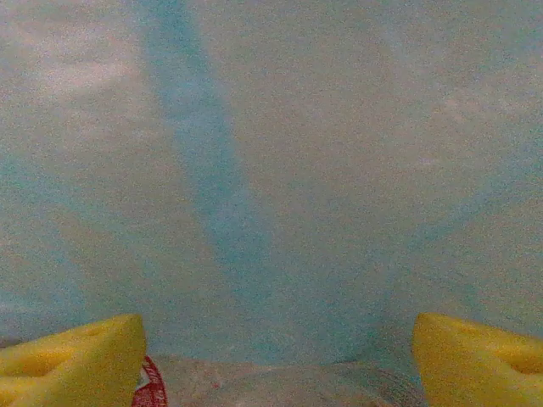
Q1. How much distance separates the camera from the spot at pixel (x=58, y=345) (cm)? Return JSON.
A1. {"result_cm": 7.1}

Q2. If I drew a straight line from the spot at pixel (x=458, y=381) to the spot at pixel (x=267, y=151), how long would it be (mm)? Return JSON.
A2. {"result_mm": 85}

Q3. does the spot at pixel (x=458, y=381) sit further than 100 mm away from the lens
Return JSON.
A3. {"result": false}

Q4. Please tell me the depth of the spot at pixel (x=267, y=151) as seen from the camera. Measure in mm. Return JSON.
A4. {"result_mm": 117}

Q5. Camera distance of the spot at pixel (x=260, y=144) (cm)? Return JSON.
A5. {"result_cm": 11.8}

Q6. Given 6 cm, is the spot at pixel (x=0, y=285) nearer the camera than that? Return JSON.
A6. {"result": false}

